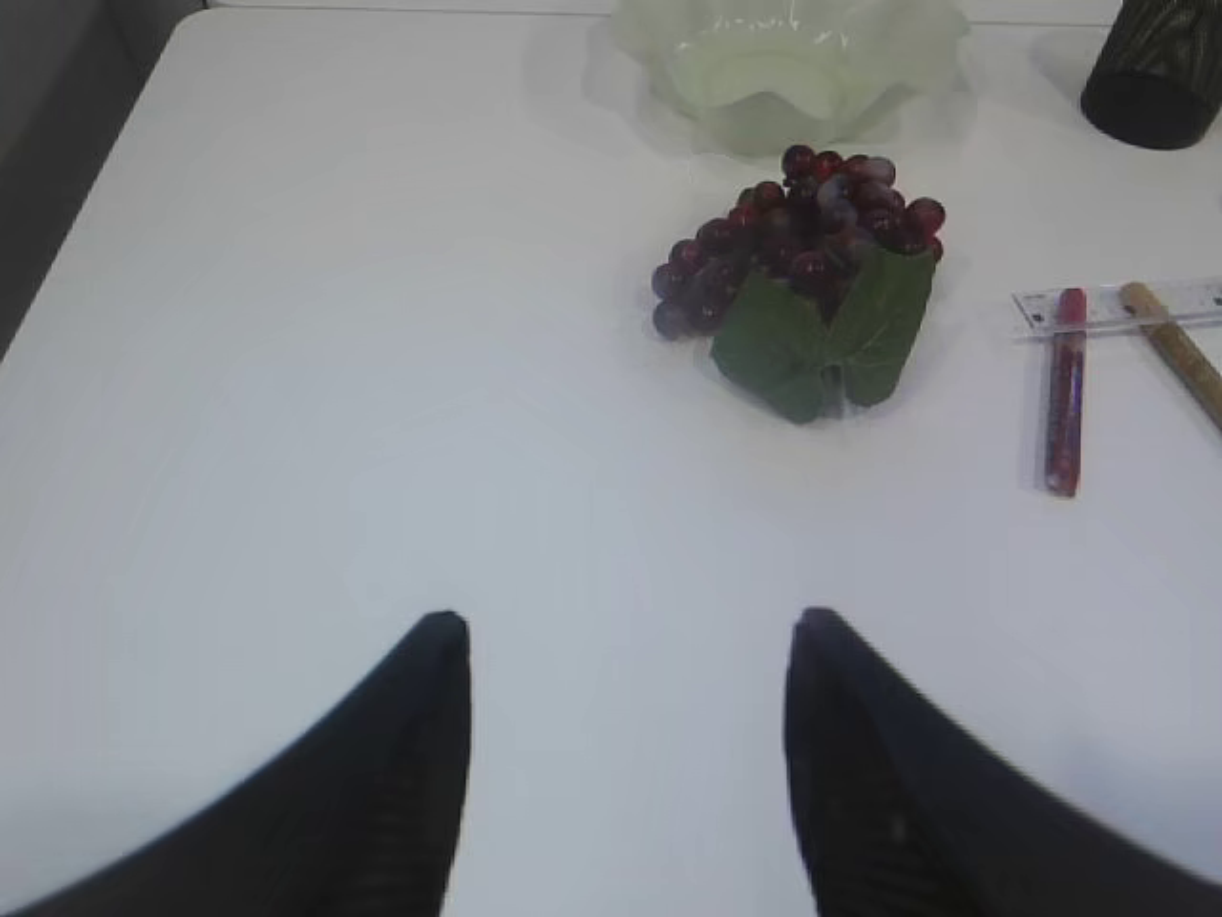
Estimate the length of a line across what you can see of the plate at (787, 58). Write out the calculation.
Actual span: about 18.8 cm
Opposite edges: (648, 79), (951, 79)
Span in pixels = 951 - 648 = 303 px
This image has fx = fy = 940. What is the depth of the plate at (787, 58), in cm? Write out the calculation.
Distance from the camera = focal length * actual span / span in pixels = 940 * 18.8 / 303 = 58.3 cm
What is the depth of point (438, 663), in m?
0.101
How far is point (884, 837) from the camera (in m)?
0.084
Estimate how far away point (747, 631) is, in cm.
38.0
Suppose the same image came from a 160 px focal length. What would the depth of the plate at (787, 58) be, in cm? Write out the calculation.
Distance from the camera = focal length * actual span / span in pixels = 160 * 18.8 / 303 = 9.9 cm
